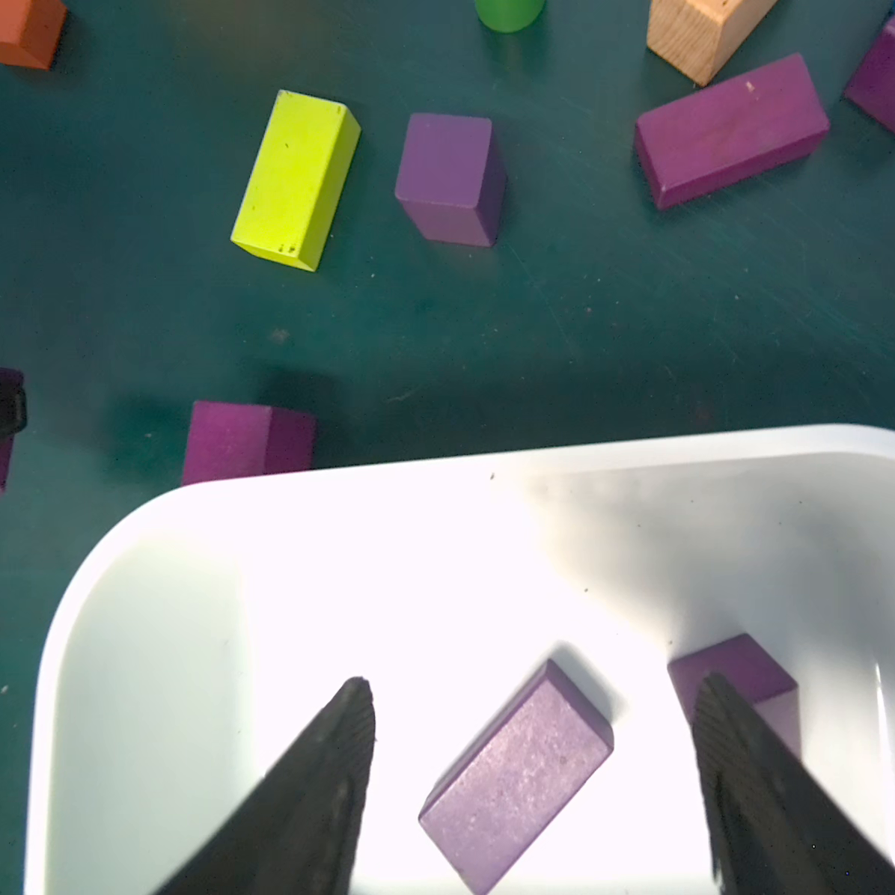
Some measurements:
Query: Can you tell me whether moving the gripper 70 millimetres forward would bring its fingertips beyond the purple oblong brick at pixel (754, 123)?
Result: no
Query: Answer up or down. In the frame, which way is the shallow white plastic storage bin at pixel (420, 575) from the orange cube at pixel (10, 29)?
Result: down
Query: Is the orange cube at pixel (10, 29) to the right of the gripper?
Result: no
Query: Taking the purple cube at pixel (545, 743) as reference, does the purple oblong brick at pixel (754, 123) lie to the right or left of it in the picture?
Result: right
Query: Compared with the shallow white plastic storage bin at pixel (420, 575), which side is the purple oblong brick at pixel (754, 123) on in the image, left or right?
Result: right
